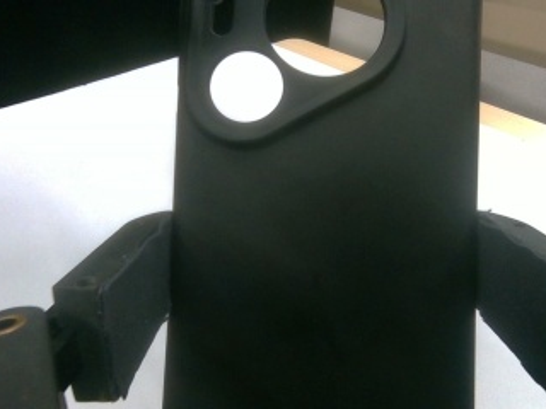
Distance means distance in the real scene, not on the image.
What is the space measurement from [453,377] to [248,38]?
87 millimetres

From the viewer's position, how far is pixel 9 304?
216 millimetres

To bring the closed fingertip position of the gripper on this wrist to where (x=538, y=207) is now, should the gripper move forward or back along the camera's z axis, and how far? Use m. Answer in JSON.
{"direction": "forward", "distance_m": 0.160}

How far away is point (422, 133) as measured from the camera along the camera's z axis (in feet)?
0.260

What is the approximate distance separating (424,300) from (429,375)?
17 mm

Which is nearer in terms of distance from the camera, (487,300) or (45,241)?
(487,300)

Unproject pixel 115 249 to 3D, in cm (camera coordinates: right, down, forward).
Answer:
(-2.9, 0.8, 7.0)

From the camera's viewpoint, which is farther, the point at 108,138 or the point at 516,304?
the point at 108,138

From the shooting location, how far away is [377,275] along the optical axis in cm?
8.0

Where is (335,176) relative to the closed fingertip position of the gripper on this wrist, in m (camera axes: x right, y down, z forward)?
(0.000, -0.013, -0.032)

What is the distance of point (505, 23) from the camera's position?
1.329 metres

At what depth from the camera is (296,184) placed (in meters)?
0.081

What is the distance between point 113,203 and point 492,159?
316 millimetres

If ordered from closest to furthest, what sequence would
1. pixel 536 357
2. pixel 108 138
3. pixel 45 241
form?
pixel 536 357
pixel 45 241
pixel 108 138

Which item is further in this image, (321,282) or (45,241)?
(45,241)

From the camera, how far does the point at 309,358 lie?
8.3 centimetres

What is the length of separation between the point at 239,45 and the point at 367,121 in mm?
32

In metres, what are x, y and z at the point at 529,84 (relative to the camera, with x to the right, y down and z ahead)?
(1.410, -0.661, 1.963)

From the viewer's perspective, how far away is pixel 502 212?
268 mm

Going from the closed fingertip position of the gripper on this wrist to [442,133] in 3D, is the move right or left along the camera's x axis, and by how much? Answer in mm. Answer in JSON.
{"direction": "right", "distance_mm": 24}

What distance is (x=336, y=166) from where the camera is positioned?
8.0 centimetres

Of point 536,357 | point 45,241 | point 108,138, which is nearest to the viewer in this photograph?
point 536,357

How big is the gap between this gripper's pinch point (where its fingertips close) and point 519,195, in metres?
0.249

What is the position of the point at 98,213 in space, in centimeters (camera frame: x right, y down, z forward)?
(-12.5, 0.7, 27.1)

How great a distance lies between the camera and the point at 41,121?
365 millimetres

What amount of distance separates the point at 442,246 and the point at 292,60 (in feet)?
1.477

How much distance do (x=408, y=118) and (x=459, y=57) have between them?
0.72 inches
